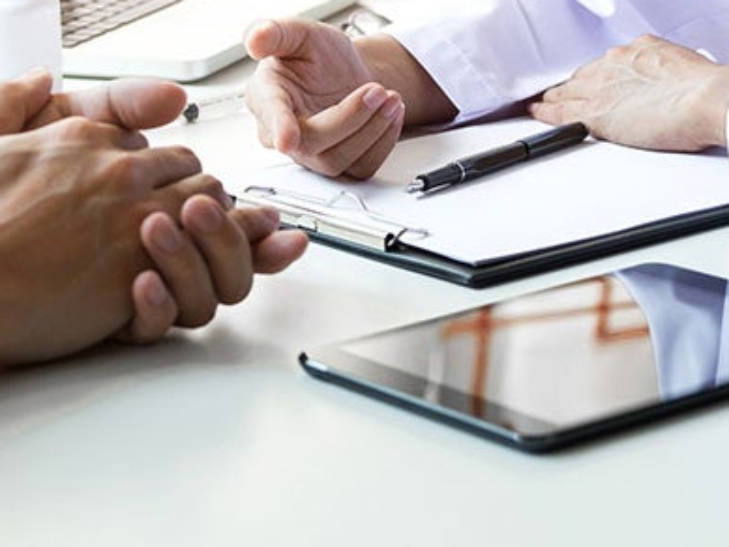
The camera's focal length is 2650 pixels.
Find which of the point at [390, 384] and the clipboard lies farther from the camera.
clipboard
The clipboard clip is how far from the camera? I need it in feet. Leave out the unit.
4.8
Identify whichever of the laptop keyboard and the black pen lies farther from the camera.
laptop keyboard
Measure the straight-line distance from the clipboard clip at [334, 203] to the clipboard at [501, 206]. I need it in feet. Leave out the unit.
0.3
How far back from the lens is the point at [55, 379]? I need it in feet. Leave out the unit.
4.1
